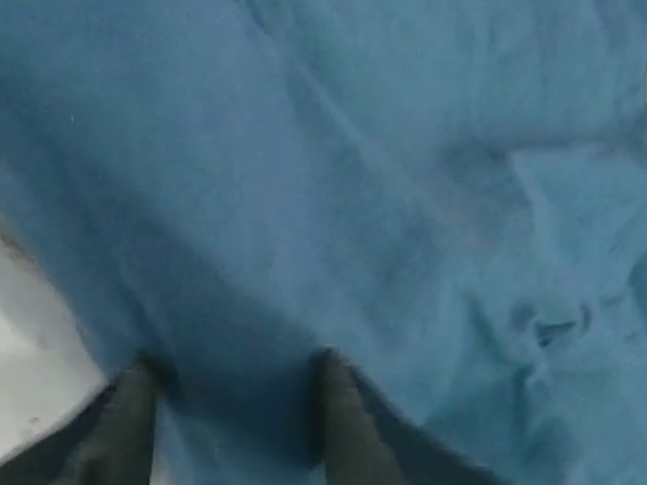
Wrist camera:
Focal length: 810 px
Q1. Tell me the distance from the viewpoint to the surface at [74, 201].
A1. It's 13.6 cm away.

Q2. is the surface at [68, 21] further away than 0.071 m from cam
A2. Yes.

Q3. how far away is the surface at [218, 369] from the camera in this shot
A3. 14.6 cm.

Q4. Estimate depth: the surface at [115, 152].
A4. 13.7 cm or so.

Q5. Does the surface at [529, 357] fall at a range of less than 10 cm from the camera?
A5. No.

